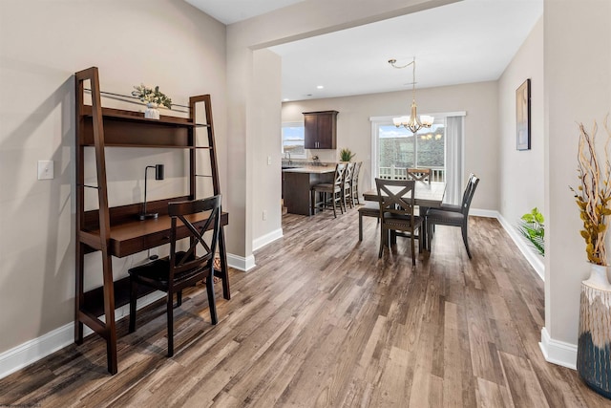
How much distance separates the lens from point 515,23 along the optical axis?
3.34 m

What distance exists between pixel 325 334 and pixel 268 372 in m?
0.52

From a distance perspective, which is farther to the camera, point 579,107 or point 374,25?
point 374,25

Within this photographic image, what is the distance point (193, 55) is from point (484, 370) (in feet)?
11.1

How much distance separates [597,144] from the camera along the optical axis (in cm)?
164

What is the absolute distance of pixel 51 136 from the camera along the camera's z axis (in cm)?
189

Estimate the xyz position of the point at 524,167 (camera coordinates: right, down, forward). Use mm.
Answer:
(2862, -474, 3949)

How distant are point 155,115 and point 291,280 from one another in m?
1.93

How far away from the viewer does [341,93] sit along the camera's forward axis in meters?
7.03

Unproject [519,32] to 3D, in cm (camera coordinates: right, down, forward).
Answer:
(254, -203, 359)

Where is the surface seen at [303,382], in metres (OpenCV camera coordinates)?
(-0.01, 1.00, 1.69)

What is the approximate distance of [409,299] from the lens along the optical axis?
266cm

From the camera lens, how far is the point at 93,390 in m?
1.63

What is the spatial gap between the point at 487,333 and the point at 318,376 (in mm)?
1281

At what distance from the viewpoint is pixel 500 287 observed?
2893 millimetres

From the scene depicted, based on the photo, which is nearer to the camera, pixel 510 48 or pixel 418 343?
pixel 418 343

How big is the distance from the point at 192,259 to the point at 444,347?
1.84m

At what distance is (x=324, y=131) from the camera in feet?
24.9

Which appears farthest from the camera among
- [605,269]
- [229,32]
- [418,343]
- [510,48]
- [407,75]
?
[407,75]

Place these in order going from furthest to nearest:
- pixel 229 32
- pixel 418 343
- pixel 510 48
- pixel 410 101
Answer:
pixel 410 101 → pixel 510 48 → pixel 229 32 → pixel 418 343

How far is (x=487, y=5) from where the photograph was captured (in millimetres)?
2934

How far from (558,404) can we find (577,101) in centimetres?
159
